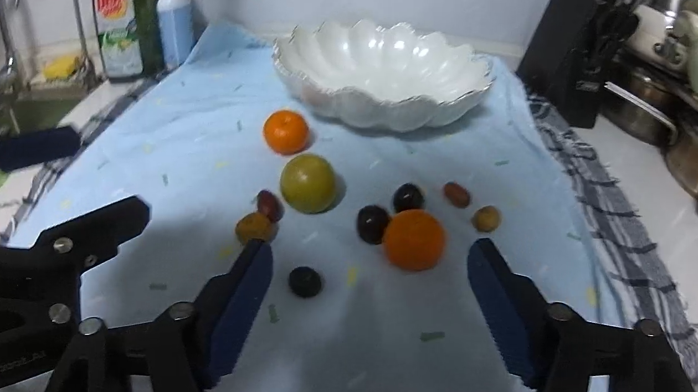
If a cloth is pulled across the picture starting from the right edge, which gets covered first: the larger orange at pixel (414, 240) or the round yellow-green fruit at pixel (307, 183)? The larger orange
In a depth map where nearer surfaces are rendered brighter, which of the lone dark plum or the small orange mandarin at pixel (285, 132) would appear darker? The small orange mandarin
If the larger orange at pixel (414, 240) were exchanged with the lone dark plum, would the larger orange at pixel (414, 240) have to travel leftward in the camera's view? Yes
